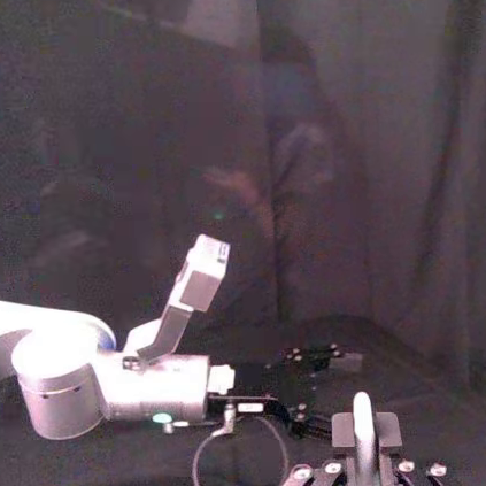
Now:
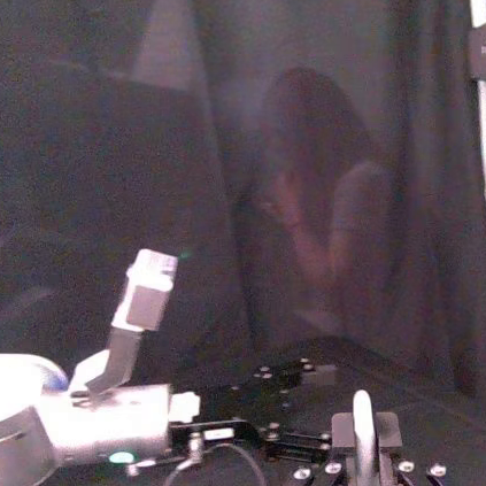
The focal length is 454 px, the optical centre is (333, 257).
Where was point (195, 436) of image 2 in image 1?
[230, 407]
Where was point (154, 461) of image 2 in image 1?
[190, 423]
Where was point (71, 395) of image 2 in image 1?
[123, 359]
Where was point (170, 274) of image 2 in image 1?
[225, 261]
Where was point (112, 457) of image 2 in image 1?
[154, 417]
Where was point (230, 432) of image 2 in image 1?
[260, 407]
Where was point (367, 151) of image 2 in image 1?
[411, 138]
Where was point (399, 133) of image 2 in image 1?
[446, 124]
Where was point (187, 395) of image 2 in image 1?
[224, 368]
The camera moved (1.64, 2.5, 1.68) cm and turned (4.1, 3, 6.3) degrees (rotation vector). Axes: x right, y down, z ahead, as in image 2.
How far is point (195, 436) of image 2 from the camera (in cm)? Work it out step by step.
In image 1: (230, 407)
Lens distortion: small
Corrected for the turn = (230, 407) rotated by (-4.1, -3, -6.3) degrees = (221, 458)
Disparity in x = 221 − 195 = 26 px
Pixels from centre = 221 − 333 = -112 px
Depth = (focal length × move right − pixels from centre × move ahead) ÷ disparity = (454 × 1.64 − (-112) × 1.68) ÷ 26 = (744.56 − (-188.16)) ÷ 26 = 932.72 ÷ 26 = 35.9 cm
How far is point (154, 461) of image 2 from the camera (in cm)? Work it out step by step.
In image 1: (190, 423)
Lens distortion: small
Corrected for the turn = (190, 423) rotated by (-4.1, -3, -6.3) degrees = (181, 481)
Disparity in x = 181 − 154 = 27 px
Pixels from centre = 181 − 333 = -152 px
Depth = (focal length × move right − pixels from centre × move ahead) ÷ disparity = (454 × 1.64 − (-152) × 1.68) ÷ 27 = (744.56 − (-255.36)) ÷ 27 = 999.92 ÷ 27 = 37.0 cm
